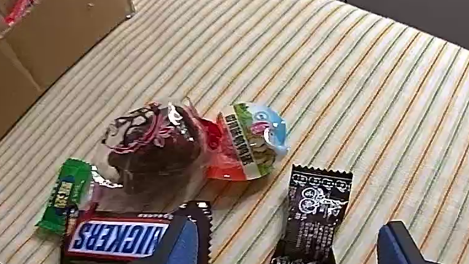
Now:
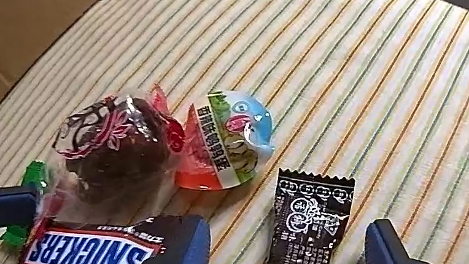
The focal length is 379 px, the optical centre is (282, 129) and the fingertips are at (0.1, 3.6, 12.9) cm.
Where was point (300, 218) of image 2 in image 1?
[309, 202]
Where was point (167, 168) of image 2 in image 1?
[201, 164]
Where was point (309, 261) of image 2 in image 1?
[317, 236]
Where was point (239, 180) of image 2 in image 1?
[260, 173]
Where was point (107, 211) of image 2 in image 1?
[141, 201]
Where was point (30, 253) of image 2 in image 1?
[73, 241]
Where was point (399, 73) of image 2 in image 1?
[388, 93]
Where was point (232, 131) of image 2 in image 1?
[255, 134]
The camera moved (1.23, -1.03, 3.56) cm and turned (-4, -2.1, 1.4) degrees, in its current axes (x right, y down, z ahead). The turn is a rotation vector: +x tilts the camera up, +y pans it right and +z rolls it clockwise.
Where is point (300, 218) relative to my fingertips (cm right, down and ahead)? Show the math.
Same point in image 1: (309, 202)
Lens distortion: small
Corrected for the turn = (309, 202) rotated by (4, 2.1, -1.4) degrees = (324, 174)
Parallax in y = 174 - 218 = -44 px
Pixels from centre = 174 - 129 = 45 px
Depth = (focal length · move down - pixels from centre · move ahead) / parallax = (379 · (-1.03) - 45 · 3.56) / (-44) = (-390.37 - 160.2) / (-44) = -550.57 / (-44) = 12.5 cm
Right of the camera = (x - centre x) · depth / focal length = (300 - 282) · 12.5 / 379 = 0.6 cm
Down from the camera = (y - centre y) · depth / focal length = (218 - 129) · 12.5 / 379 = 2.9 cm
Offset = (right, down, depth) - fingertips = (0.6, 2.9, 12.5) - (0.1, 3.6, 12.9) = (0.5, -0.7, -0.4) cm
Between the fingers? yes
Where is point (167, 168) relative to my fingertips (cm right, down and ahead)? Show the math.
Same point in image 1: (201, 164)
Lens distortion: small
Corrected for the turn = (201, 164) rotated by (4, 2.1, -1.4) degrees = (216, 139)
Parallax in x = 216 - 167 = 49 px
Pixels from centre = 216 - 282 = -66 px
Depth = (focal length · move right - pixels from centre · move ahead) / parallax = (379 · 1.23 - (-66) · 3.56) / 49 = (466.17 - (-234.96)) / 49 = 701.13 / 49 = 14.3 cm
Right of the camera ≈ -4.5 cm
Down from the camera ≈ 1.5 cm
Offset = (right, down, depth) - fingertips = (-4.5, 1.5, 14.3) - (0.1, 3.6, 12.9) = (-4.6, -2.1, 1.4) cm
Between the fingers? no
